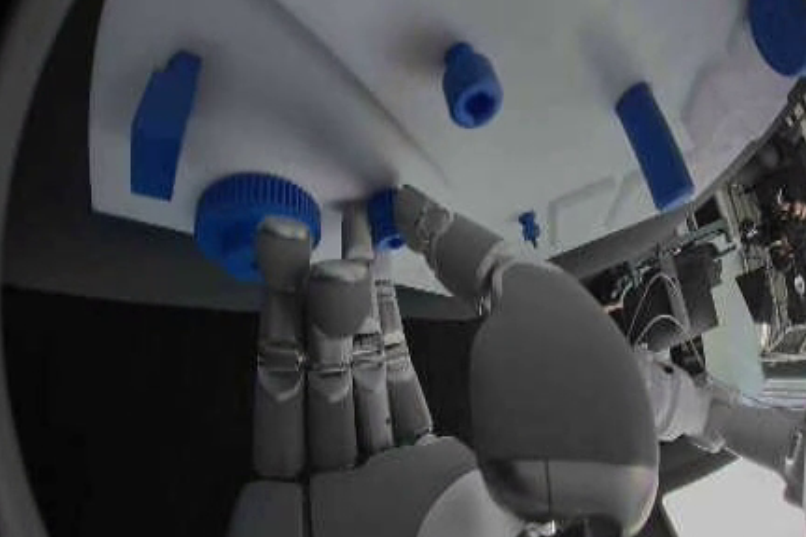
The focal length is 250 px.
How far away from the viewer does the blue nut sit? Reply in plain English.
Approximately 1.8 inches.
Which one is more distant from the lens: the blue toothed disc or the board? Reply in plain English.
the blue toothed disc
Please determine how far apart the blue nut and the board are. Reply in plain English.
Roughly 1.0 inches.
